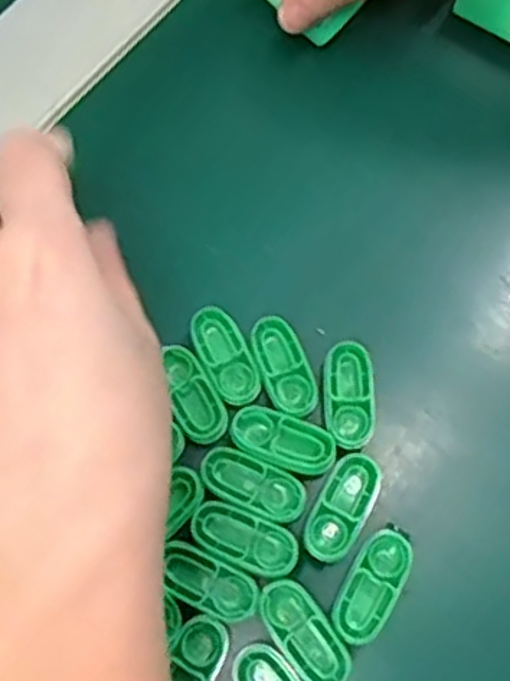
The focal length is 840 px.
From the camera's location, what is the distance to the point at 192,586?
262 mm

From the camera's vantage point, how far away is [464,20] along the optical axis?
0.32 meters

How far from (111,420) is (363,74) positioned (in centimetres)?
19.9

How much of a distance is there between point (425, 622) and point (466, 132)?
191 millimetres

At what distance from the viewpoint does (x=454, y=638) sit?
32.0cm

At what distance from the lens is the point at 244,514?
0.27m

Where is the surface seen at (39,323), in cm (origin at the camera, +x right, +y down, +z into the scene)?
(-5.1, -0.4, 20.0)

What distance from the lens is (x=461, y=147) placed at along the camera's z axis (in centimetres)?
33.5

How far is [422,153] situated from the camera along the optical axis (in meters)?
0.34

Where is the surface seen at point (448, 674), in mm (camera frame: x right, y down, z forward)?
(71, 121, 314)

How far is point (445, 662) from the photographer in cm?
31.6

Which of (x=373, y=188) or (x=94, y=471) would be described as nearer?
(x=94, y=471)

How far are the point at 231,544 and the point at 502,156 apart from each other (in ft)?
0.61

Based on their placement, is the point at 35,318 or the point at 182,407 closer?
the point at 35,318

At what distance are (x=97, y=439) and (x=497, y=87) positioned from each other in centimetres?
21.9

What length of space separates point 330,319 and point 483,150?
9.3cm

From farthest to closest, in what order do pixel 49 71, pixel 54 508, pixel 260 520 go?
pixel 49 71
pixel 260 520
pixel 54 508

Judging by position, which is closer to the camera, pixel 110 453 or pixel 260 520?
pixel 110 453

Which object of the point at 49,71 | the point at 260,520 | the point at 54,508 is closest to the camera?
the point at 54,508

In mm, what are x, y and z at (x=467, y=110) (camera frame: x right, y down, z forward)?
(85, -92, 330)

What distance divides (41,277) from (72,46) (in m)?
0.16

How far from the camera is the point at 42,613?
19.0 cm

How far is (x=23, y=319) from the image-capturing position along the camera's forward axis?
20.0 centimetres
